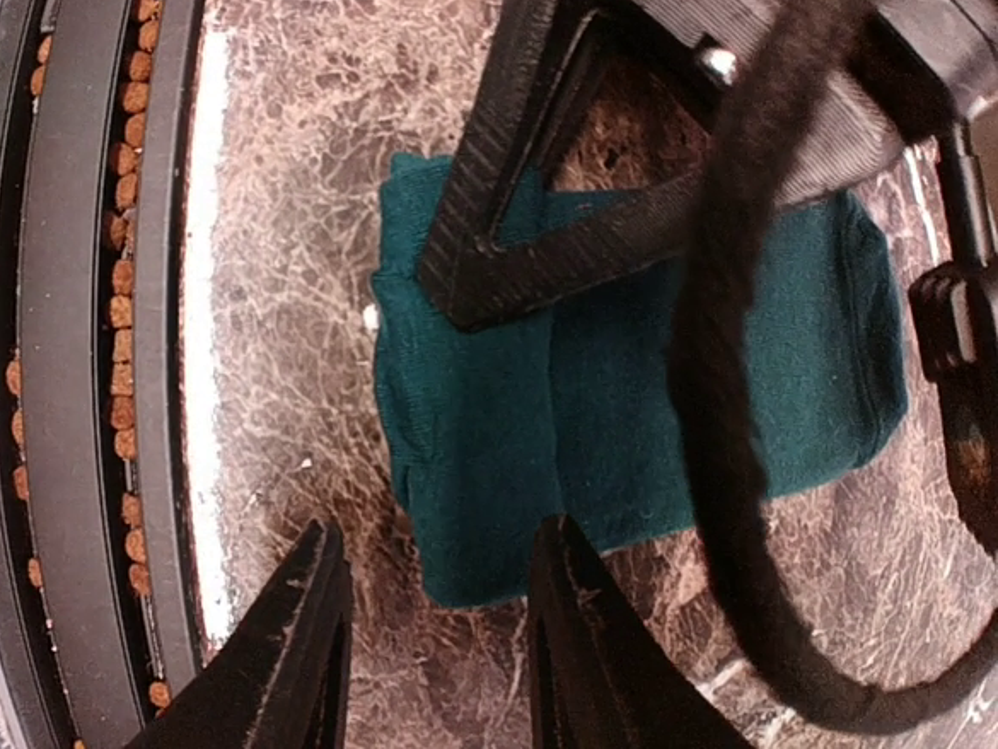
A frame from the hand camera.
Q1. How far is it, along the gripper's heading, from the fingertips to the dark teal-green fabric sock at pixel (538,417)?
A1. 1.6 in.

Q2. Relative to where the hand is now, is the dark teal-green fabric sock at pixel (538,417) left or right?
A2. Right.

